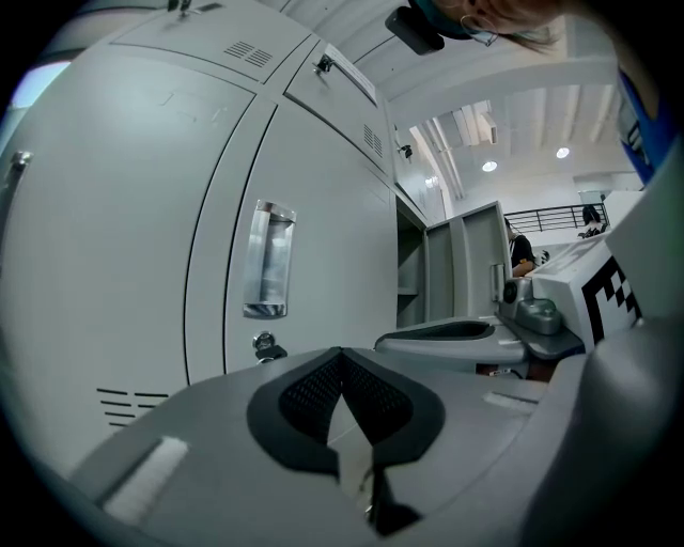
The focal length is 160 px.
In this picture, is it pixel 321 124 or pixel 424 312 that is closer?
pixel 321 124

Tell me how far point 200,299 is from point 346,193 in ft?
0.719

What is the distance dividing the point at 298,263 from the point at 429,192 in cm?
72.0

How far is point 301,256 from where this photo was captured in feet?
0.553

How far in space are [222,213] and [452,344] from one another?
19.6cm

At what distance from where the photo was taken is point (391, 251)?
31.0cm

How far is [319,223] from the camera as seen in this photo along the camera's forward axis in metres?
0.187

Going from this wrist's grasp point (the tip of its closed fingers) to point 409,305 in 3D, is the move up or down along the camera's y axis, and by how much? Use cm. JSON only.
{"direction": "down", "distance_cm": 7.1}

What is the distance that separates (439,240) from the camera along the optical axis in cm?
47.1

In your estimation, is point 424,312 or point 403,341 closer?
point 403,341

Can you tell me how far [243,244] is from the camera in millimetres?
126

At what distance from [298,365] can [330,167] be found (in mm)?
236

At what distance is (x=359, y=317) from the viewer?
9.09 inches

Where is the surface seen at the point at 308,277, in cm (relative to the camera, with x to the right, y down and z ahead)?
(-3.7, 0.6, 17.3)

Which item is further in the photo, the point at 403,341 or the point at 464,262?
the point at 464,262

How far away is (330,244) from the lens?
0.651 ft

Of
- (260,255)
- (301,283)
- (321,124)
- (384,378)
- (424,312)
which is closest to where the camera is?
(384,378)

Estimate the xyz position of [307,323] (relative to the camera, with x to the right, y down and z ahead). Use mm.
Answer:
(-38, 56, 168)

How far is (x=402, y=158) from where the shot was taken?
404 millimetres

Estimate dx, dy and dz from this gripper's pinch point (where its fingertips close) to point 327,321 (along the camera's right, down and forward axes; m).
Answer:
(-0.026, 0.006, 0.078)

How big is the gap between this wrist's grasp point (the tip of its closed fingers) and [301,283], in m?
0.086

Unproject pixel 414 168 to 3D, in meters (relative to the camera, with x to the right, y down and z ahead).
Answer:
(0.252, -0.365, 0.485)

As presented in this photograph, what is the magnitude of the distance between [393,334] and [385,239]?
21.1 centimetres

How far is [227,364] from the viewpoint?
0.354 ft

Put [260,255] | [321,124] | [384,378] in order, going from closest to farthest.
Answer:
[384,378] → [260,255] → [321,124]

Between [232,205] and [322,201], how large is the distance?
10.6 cm

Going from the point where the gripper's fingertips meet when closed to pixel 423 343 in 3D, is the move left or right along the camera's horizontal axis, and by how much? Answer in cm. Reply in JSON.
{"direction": "right", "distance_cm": 4.6}
